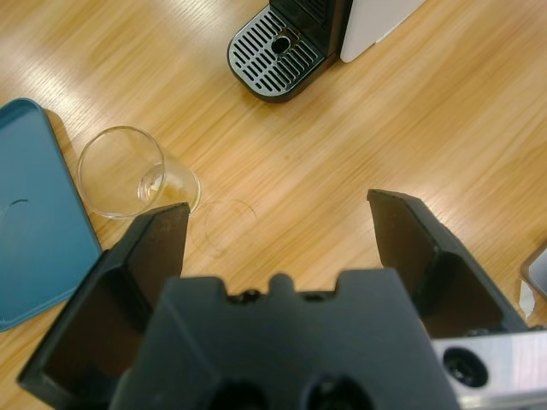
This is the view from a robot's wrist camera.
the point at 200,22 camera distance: 27.9 cm.
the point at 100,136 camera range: 19.6 cm.
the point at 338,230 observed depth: 25.8 cm.
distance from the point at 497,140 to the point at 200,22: 33.9 cm.
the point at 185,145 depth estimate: 27.2 cm.
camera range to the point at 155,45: 28.1 cm.
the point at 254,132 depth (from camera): 26.9 cm.
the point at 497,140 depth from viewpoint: 25.3 cm.
